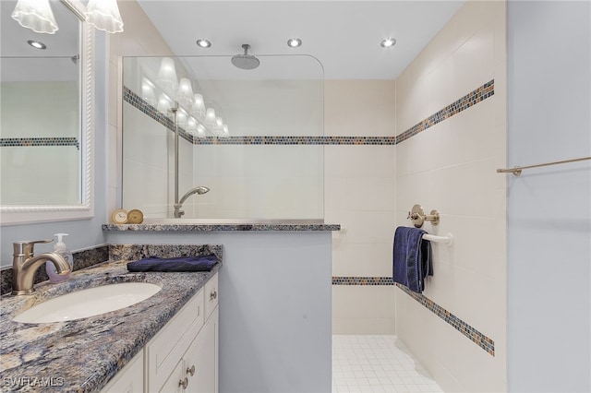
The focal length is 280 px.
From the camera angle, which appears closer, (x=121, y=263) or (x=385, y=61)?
(x=121, y=263)

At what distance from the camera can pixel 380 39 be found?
78.2 inches

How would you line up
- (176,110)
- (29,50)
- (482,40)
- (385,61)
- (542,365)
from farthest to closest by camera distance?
(385,61)
(176,110)
(482,40)
(542,365)
(29,50)

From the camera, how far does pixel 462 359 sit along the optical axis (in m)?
1.64

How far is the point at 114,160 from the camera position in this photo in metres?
1.47

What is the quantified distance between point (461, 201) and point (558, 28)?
883 millimetres

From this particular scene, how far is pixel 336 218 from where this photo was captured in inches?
103

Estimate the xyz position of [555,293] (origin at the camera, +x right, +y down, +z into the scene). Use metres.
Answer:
(1.03, 0.38, 1.11)

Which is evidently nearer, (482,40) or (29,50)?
(29,50)

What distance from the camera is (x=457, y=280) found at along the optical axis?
1.69 metres

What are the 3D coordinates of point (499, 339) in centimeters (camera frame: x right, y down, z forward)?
(99, 69, 136)

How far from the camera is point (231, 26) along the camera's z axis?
183 cm

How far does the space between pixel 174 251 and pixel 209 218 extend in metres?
0.29

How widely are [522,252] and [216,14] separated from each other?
6.81 ft

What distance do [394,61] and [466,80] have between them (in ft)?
2.75

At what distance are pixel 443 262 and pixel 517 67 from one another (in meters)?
1.16

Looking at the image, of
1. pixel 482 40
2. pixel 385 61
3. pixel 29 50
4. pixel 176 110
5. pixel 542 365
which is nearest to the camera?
pixel 29 50

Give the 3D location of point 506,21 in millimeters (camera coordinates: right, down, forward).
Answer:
(991, -822, 1322)

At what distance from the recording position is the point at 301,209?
165cm

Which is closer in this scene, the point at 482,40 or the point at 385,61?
the point at 482,40

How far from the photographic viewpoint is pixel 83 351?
0.55m

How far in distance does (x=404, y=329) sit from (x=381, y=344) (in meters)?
0.23

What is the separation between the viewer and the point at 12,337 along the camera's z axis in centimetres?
61
